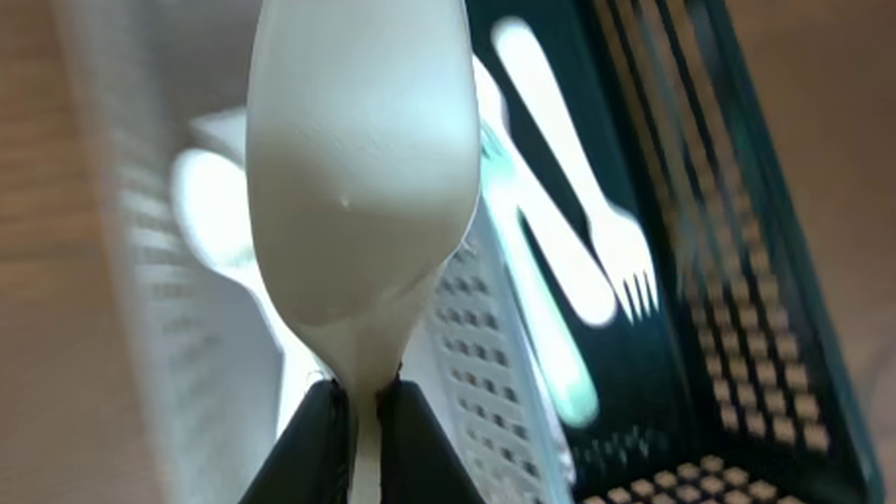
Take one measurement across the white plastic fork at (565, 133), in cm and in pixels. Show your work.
Actual size ~ 16.1 cm
Endpoints: (509, 18), (652, 310)
Apparent size = sqrt((652 - 509)**2 + (310 - 18)**2) = 325 px
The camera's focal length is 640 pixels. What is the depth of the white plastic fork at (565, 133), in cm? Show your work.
Distance = focal length * actual size / apparent size = 640 * 16.1 / 325 = 31.7 cm
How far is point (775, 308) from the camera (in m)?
0.253
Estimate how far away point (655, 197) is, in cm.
30.1
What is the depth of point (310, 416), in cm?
7.8
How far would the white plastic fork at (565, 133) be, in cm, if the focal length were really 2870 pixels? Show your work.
Distance = focal length * actual size / apparent size = 2870 * 16.1 / 325 = 142.2 cm
